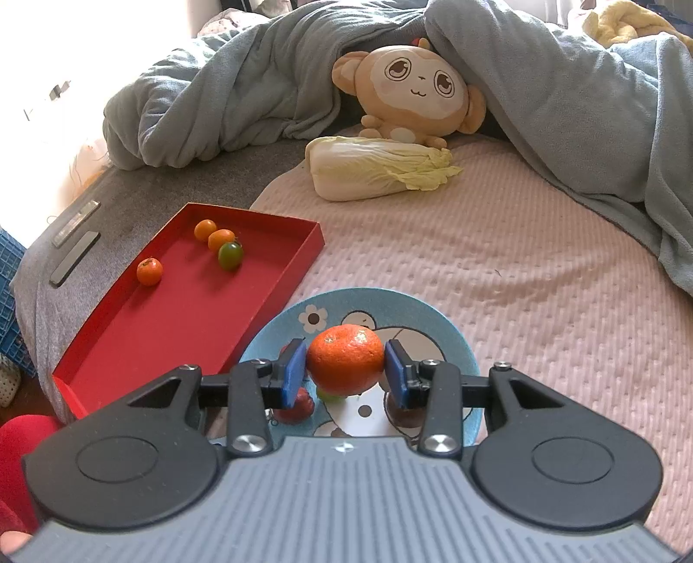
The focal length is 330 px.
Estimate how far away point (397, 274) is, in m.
0.329
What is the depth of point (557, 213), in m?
0.343
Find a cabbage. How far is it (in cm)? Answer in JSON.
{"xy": [372, 169], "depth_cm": 38.0}
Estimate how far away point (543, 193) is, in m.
0.371
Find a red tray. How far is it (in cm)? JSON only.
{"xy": [182, 303], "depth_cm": 35.4}
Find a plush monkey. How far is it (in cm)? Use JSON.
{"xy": [411, 86], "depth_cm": 38.9}
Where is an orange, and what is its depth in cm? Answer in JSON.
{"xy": [345, 366], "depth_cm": 13.4}
